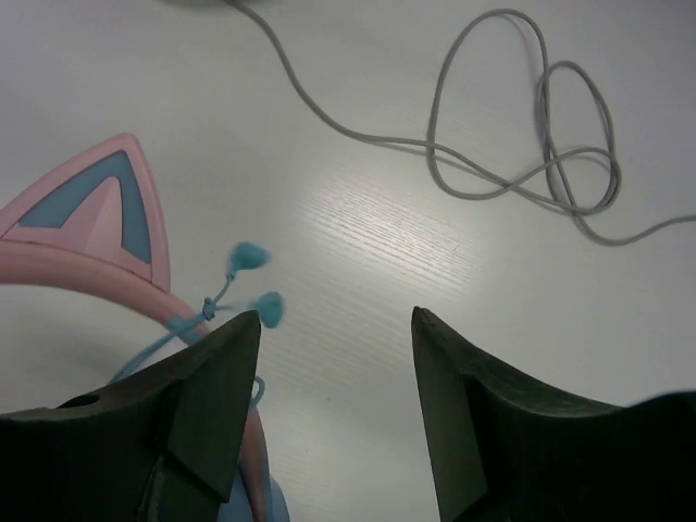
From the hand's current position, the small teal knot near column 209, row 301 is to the left.
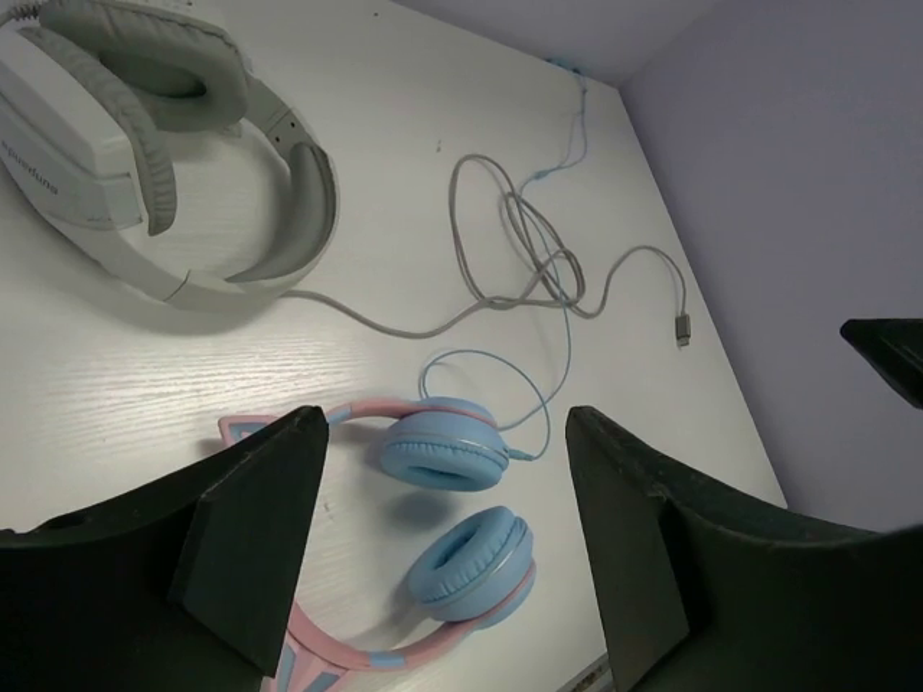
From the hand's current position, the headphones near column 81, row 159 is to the left.
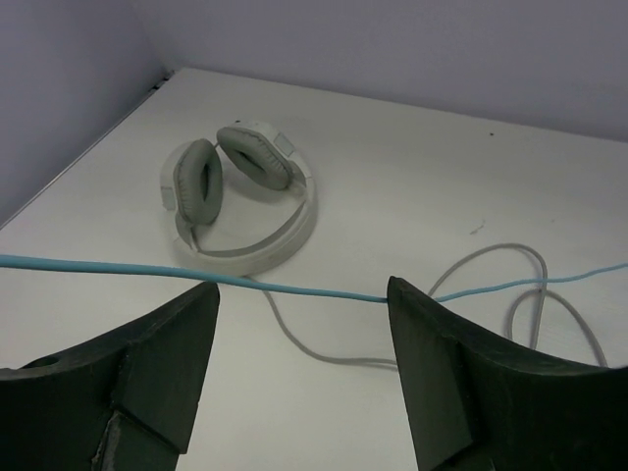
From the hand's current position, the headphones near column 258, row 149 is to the left.
